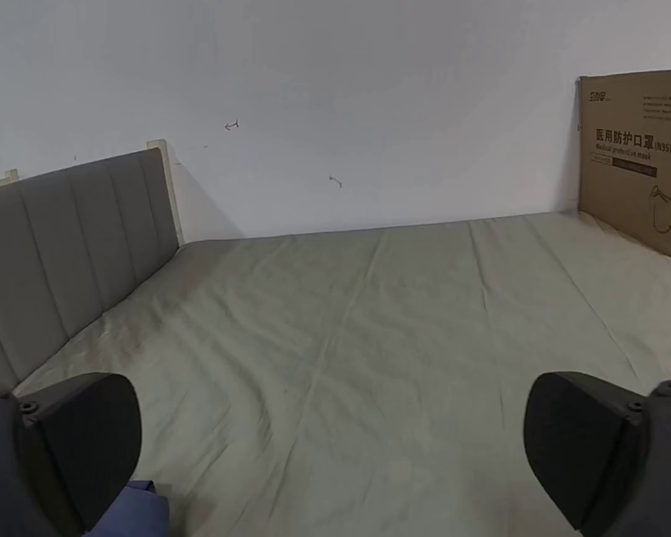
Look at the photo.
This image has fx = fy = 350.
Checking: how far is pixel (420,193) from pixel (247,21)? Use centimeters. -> 83.8cm
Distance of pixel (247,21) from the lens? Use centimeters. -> 93.7cm
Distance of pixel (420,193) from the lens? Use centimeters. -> 116.1cm
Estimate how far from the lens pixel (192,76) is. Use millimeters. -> 1018mm
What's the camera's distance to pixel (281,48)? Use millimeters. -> 977mm
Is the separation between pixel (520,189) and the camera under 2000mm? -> Yes
